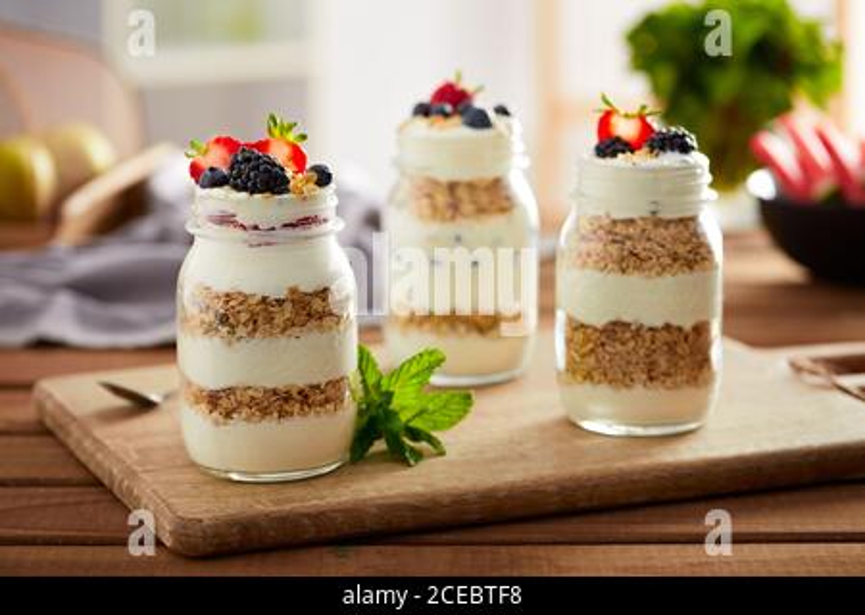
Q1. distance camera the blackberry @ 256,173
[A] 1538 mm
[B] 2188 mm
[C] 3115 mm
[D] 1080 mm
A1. D

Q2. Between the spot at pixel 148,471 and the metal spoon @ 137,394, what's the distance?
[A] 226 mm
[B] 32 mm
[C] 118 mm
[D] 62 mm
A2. C

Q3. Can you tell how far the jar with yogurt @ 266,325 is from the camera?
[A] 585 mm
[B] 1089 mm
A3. B

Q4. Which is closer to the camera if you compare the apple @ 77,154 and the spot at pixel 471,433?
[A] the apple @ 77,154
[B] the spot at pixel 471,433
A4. B

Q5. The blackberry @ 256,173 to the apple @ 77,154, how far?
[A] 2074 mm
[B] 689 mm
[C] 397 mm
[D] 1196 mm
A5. B

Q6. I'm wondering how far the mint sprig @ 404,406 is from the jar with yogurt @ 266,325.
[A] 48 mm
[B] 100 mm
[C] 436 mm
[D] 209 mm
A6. B

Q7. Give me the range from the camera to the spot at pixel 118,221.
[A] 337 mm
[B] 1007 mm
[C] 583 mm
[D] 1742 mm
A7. D

